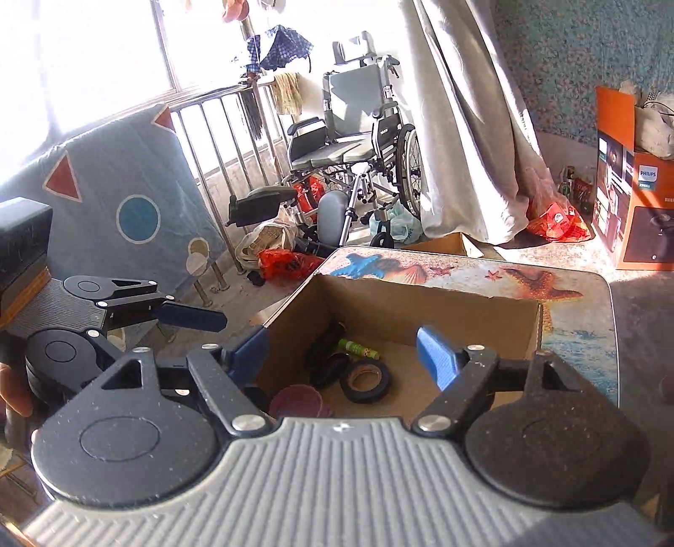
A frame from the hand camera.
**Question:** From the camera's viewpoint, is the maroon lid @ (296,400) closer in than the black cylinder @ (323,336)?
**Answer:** Yes

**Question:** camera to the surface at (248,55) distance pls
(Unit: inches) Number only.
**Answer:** 51.1

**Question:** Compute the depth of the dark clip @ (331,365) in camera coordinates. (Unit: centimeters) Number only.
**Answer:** 44.3

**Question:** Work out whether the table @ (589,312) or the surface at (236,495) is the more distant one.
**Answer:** table @ (589,312)

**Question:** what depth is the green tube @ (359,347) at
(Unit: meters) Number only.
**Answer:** 0.458

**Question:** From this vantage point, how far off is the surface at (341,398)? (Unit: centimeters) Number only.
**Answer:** 40.7

